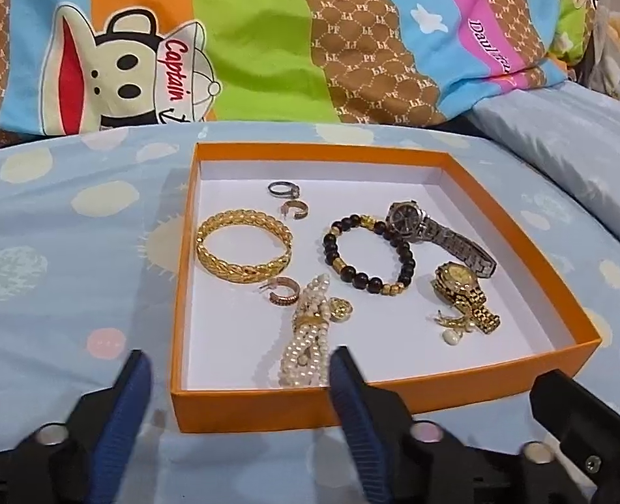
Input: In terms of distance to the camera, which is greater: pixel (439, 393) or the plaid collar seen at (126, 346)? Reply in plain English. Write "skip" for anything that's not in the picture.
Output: skip
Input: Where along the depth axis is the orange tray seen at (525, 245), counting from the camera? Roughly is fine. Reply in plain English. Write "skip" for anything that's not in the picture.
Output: Depth: 231 mm.
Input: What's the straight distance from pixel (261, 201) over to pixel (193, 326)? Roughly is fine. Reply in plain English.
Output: Roughly 120 mm in a straight line.
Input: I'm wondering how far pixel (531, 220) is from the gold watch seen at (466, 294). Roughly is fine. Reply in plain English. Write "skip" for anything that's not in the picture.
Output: They're about 158 mm apart.
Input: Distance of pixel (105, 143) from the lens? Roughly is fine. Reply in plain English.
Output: I'd say 318 mm.
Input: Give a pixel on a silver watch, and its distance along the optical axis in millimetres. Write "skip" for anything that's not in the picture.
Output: (440, 232), 264 mm
